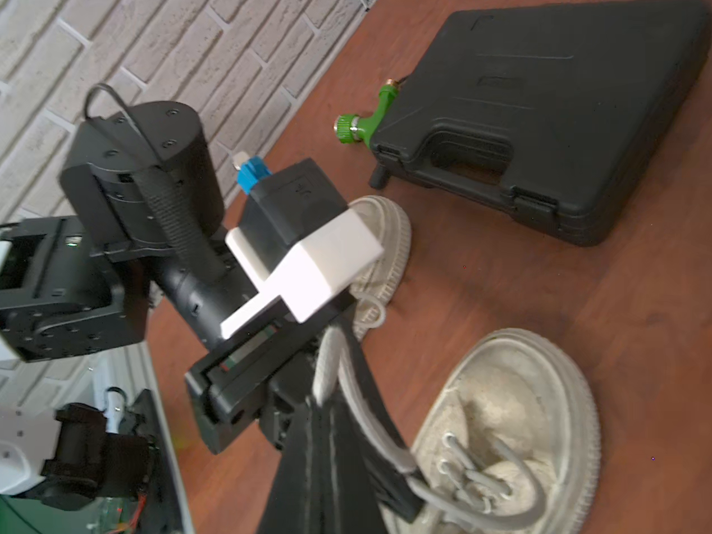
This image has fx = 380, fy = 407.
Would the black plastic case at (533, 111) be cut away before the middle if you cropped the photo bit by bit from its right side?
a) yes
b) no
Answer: a
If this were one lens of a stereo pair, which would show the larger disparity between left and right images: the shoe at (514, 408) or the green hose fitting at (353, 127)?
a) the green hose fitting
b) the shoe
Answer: b
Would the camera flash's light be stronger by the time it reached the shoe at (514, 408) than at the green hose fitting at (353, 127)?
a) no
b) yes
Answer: b
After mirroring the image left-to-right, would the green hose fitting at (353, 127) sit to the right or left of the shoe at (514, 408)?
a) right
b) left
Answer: a
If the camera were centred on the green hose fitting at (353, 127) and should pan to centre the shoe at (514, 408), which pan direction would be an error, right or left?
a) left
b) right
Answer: a
